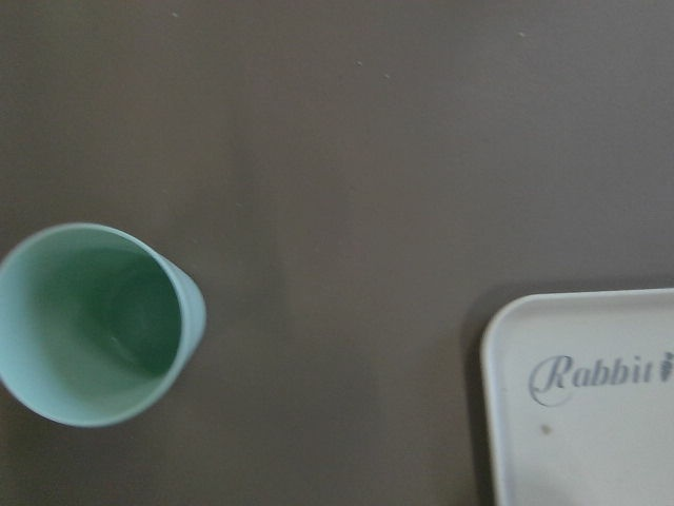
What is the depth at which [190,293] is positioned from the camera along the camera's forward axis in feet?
0.81

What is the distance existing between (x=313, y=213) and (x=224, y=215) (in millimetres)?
51

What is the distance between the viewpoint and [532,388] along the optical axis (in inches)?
10.79

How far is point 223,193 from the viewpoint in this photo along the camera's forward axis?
0.29 metres

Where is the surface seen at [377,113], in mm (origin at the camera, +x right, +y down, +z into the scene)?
(24, -84, 290)

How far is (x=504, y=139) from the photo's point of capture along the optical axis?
0.29 meters

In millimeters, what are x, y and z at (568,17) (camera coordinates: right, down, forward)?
(140, -145, 296)

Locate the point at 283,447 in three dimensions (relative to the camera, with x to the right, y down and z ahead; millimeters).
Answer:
(-30, 106, 272)

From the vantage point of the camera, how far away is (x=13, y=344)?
7.62 inches

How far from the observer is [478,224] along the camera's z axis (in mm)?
284

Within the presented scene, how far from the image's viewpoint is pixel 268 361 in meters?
0.28

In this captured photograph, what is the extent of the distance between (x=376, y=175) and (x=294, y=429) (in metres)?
0.15

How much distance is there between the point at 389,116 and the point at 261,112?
7.5 cm

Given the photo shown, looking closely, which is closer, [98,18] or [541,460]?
[541,460]

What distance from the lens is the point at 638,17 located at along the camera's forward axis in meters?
0.30

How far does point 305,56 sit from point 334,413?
20.9 centimetres

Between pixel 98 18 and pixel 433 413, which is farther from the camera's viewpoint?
pixel 98 18

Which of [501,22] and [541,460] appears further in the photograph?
[501,22]

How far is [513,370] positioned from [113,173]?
0.26m

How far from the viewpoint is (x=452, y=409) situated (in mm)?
274

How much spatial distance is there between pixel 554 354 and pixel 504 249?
2.56 inches
